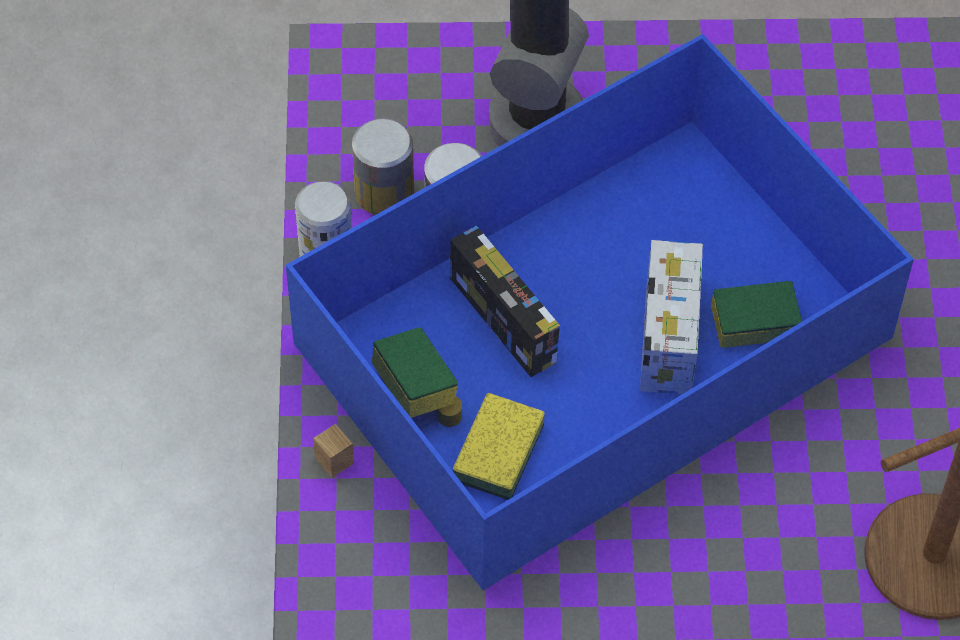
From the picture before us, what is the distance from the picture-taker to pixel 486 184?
3082 millimetres

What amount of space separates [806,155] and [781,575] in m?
0.50

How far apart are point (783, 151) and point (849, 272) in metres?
0.17

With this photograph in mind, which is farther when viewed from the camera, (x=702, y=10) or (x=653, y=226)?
(x=702, y=10)

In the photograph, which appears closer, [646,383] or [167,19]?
[646,383]

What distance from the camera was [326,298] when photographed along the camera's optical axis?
3.05 meters

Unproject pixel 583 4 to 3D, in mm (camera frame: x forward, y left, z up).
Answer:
(4286, -172, 524)

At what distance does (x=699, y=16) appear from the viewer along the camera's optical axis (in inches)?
168.27

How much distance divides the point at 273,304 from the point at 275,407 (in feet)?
0.60

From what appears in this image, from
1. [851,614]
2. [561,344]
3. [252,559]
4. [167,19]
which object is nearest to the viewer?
[851,614]

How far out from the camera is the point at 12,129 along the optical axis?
413.9 cm

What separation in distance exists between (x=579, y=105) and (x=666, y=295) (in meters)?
0.26

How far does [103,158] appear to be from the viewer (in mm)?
4109

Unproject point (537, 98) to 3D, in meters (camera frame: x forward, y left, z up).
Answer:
(3.143, -0.070, 0.270)

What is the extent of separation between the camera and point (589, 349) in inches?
121.73

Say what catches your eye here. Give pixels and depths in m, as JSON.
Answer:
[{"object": "block", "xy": [333, 450], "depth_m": 2.965}, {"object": "sponge", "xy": [499, 446], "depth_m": 2.986}]

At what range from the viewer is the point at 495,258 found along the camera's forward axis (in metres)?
3.06

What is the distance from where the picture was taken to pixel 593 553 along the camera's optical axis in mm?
2948
